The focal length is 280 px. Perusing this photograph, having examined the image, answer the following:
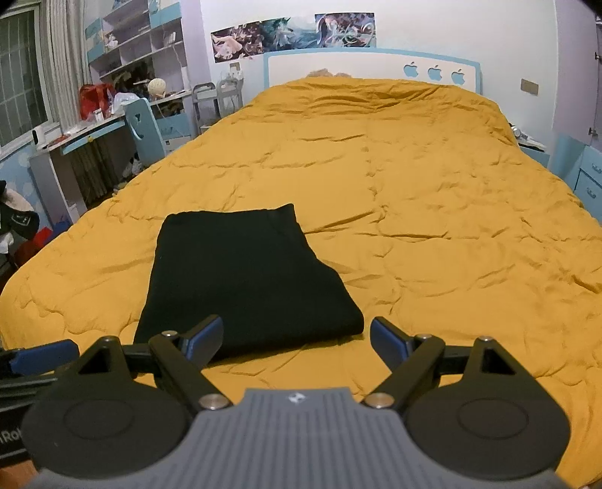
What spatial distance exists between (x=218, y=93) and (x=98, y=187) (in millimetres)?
1622

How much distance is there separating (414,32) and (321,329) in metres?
2.075

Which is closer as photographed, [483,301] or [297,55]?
[483,301]

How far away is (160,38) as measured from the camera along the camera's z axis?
161.9 cm

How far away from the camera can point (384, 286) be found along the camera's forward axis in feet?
1.330

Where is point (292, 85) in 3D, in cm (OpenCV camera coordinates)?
(-3.9, -106.4, 157.8)

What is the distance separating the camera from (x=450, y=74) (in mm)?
1447

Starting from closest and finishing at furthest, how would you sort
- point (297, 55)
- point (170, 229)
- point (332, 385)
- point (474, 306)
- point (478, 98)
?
point (332, 385)
point (474, 306)
point (170, 229)
point (478, 98)
point (297, 55)

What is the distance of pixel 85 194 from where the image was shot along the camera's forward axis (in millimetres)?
2129

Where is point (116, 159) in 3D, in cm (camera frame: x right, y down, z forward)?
(-190.0, -97.2, 239.0)

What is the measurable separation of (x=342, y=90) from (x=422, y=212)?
126.0 centimetres

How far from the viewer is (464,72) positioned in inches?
55.16

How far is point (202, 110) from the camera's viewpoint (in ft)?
6.052

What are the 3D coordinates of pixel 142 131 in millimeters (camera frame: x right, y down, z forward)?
(-828, -644, 1234)

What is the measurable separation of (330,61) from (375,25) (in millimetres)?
446

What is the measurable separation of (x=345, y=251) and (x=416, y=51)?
6.064 feet

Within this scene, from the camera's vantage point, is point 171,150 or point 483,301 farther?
point 171,150

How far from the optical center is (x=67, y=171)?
1.848 metres

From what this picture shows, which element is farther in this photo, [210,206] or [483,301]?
[210,206]

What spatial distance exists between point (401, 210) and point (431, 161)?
370mm

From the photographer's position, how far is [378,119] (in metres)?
1.320

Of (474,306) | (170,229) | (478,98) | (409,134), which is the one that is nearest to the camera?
(474,306)

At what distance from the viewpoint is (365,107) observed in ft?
4.694
